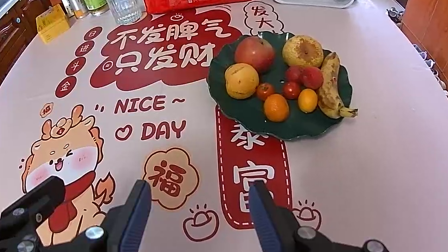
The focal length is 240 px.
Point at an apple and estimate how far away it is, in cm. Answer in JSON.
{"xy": [254, 52], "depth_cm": 36.3}
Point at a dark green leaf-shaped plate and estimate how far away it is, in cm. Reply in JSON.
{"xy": [301, 124], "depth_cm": 32.8}
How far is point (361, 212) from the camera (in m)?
0.251
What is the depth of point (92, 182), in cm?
32.9
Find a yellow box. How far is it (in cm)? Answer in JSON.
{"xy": [51, 23], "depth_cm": 59.7}
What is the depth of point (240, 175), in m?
0.310
